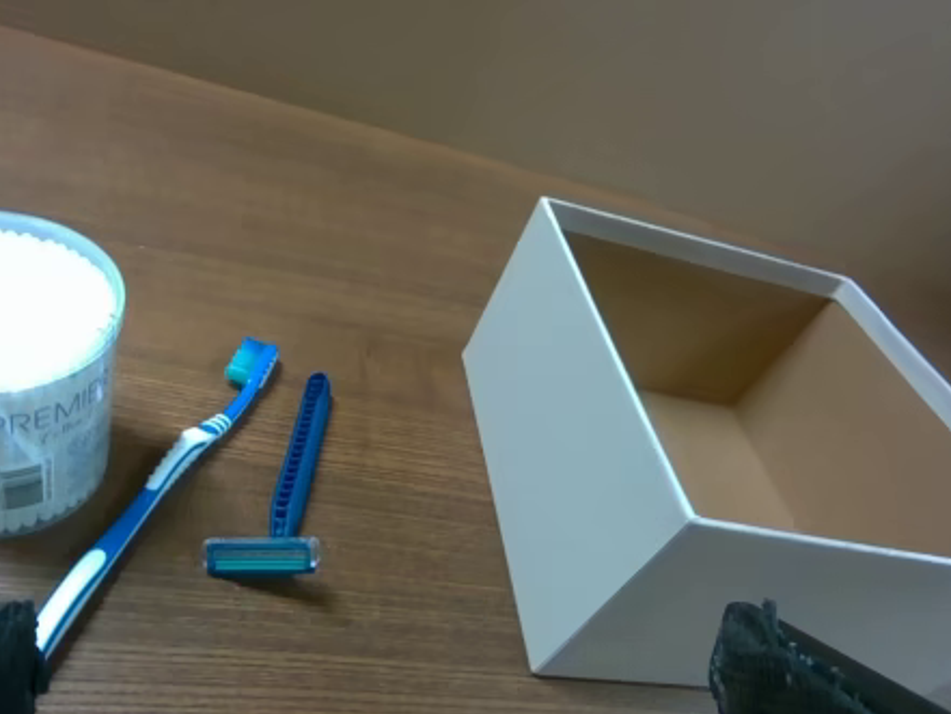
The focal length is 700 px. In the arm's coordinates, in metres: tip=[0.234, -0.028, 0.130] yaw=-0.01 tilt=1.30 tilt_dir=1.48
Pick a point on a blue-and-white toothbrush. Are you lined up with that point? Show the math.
Blue-and-white toothbrush: at (152, 492)
Going straight down, the gripper lands: below the picture
Offset right in the picture ~ -0.049 m
Offset up in the picture ~ 0.120 m
Picture right, in the arm's axes = (cos(yaw), sin(yaw)) = (cos(-0.01), sin(-0.01)) = (1.000, -0.010)
Picture up, in the arm's axes = (-sin(yaw), cos(yaw)) = (0.010, 1.000)
Move = offset right * picture right + offset up * picture up = -0.049 * (1.000, -0.010) + 0.120 * (0.010, 1.000) = (-0.048, 0.120) m
Goal = tip + move = (0.234, -0.028) + (-0.048, 0.120) = (0.186, 0.092) m
Length of the move = sqrt((-0.048)**2 + 0.120**2) = 0.129 m
Lined up (within 0.02 m)? 0.129 >= 0.02, so no
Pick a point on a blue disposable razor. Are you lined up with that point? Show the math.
Blue disposable razor: at (294, 475)
Going straight down, the gripper lands: below the picture
Offset right in the picture ~ 0.004 m
Offset up in the picture ~ 0.144 m
Picture right, in the arm's axes = (cos(yaw), sin(yaw)) = (cos(-0.01), sin(-0.01)) = (1.000, -0.010)
Picture up, in the arm's axes = (-sin(yaw), cos(yaw)) = (0.010, 1.000)
Move = offset right * picture right + offset up * picture up = 0.004 * (1.000, -0.010) + 0.144 * (0.010, 1.000) = (0.005, 0.144) m
Goal = tip + move = (0.234, -0.028) + (0.005, 0.144) = (0.239, 0.116) m
Length of the move = sqrt(0.005**2 + 0.144**2) = 0.144 m
Lined up (within 0.02 m)? 0.144 >= 0.02, so no
